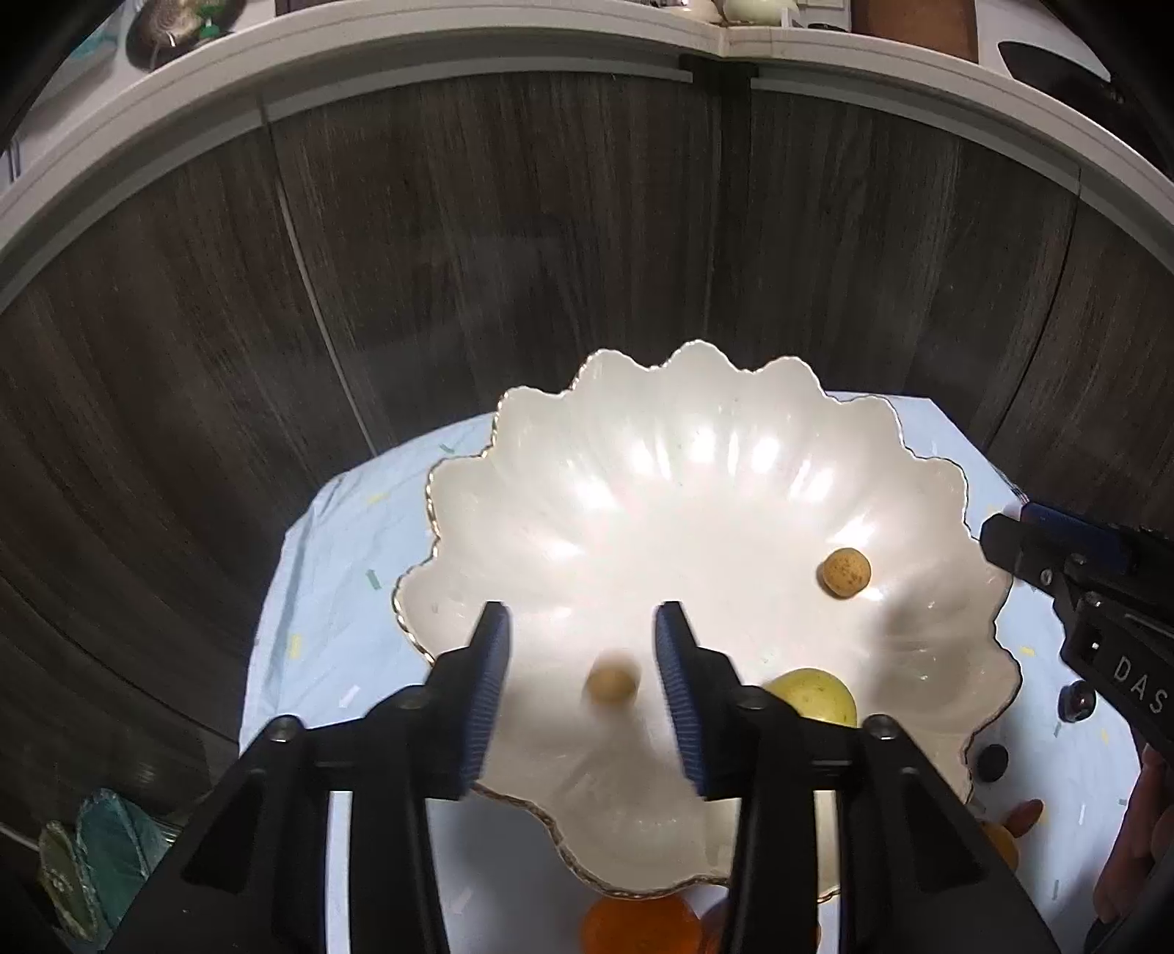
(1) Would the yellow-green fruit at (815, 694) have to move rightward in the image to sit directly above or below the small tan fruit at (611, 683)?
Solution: no
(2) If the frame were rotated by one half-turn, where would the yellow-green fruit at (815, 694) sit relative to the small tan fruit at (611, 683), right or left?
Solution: left
